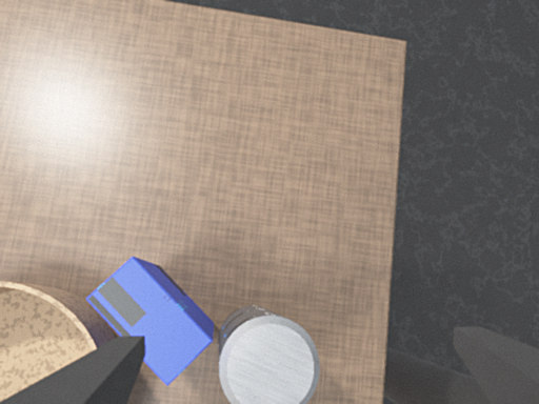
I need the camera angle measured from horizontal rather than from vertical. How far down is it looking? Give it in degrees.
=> 78
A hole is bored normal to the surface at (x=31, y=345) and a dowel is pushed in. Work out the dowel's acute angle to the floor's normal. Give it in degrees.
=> 0
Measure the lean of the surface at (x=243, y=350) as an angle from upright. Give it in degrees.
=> 90
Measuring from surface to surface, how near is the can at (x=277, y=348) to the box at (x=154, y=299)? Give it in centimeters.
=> 0.6
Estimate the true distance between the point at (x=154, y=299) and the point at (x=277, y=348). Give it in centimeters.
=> 7.0
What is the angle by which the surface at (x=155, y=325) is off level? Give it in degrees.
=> 0
